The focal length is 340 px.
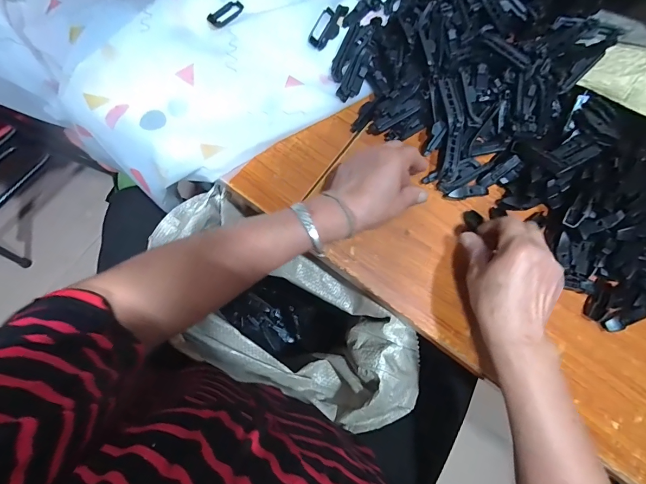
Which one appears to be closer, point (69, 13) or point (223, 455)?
point (223, 455)

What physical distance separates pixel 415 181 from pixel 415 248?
85 mm

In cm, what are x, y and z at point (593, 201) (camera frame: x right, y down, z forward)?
(30.5, -4.6, 39.2)

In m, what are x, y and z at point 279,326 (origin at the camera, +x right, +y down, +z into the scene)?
(-0.088, 0.169, 0.694)

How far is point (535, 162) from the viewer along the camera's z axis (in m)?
0.408

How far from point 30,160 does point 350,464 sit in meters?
0.899

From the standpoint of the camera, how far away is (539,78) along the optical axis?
0.392m

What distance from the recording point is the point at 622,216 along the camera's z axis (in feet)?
1.290

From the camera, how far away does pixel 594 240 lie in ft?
1.335

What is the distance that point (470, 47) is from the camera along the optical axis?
0.410 metres

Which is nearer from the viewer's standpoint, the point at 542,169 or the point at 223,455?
the point at 223,455

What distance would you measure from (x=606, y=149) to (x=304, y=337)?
0.546 metres

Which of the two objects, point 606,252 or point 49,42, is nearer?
point 606,252

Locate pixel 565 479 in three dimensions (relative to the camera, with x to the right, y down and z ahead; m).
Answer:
(0.178, 0.174, 0.259)

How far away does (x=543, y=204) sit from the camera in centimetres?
42.8

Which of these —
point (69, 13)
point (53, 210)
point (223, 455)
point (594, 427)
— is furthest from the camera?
point (53, 210)

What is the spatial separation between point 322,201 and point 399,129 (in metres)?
0.168

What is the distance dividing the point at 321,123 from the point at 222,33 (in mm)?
169

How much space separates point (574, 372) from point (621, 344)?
0.226 feet

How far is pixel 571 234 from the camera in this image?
40.2cm

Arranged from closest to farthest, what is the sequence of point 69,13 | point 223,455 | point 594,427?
point 223,455
point 594,427
point 69,13

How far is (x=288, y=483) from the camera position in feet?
0.783

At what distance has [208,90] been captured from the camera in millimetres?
418
